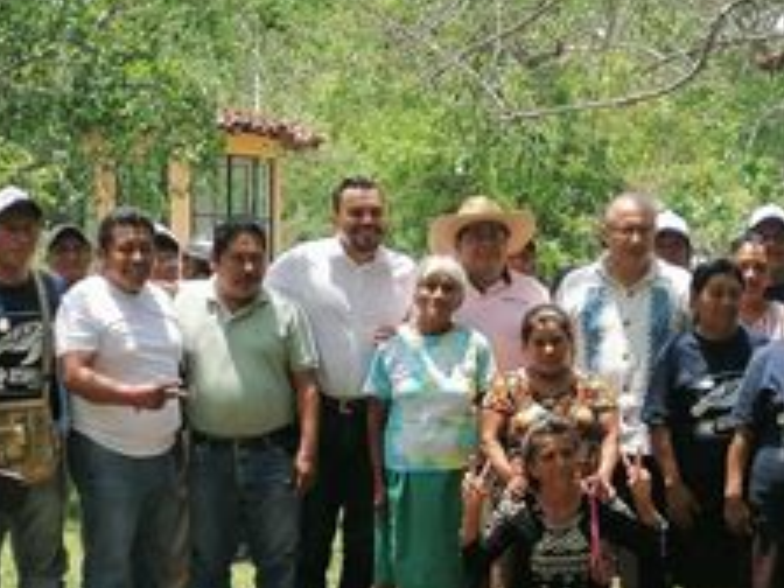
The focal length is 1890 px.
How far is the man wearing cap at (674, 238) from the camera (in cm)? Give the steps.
Edge pixels: (660, 211), (687, 274)
Real size ≈ 35.4 cm
Size in pixels = √((687 − 660)² + (274 − 211)²) = 69 px
Depth = focal length × real size ÷ size in pixels = 1890 × 35.4 ÷ 69 = 969.7 cm
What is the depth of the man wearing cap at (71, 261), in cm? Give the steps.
Edge pixels: (64, 225), (64, 290)
Real size ≈ 33.6 cm
Size in pixels = 290 − 225 = 65 px
Depth = focal length × real size ÷ size in pixels = 1890 × 33.6 ÷ 65 = 977.0 cm
